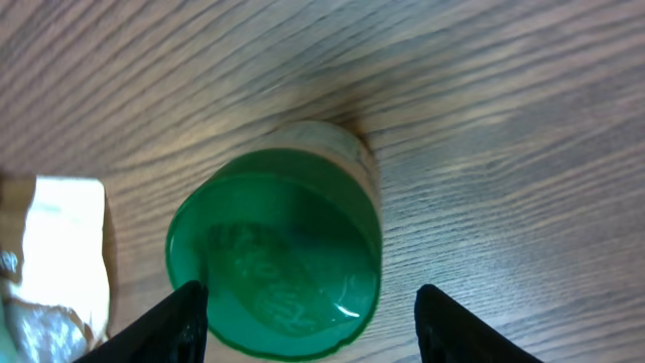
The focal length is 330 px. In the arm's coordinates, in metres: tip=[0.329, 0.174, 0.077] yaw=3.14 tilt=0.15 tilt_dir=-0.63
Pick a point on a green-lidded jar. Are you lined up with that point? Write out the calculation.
Green-lidded jar: at (274, 232)
Going straight down, the gripper lands at: (318, 299)
Error right in the image ≈ -0.012 m
Error up in the image ≈ 0.022 m
Image right, in the arm's axes = (cos(yaw), sin(yaw)) = (cos(3.14), sin(3.14)) = (-1.000, 0.002)
Image up, in the arm's axes = (-sin(yaw), cos(yaw)) = (-0.002, -1.000)
Move = error right × image right + error up × image up = -0.012 × (-1.000, 0.002) + 0.022 × (-0.002, -1.000) = (0.012, -0.022) m
Target = tip + move = (0.329, 0.174) + (0.012, -0.022) = (0.341, 0.152) m
Distance to move = √(0.012² + (-0.022)²) = 0.025 m
Lined up (within 0.02 m)? 0.025 ≥ 0.02, so no
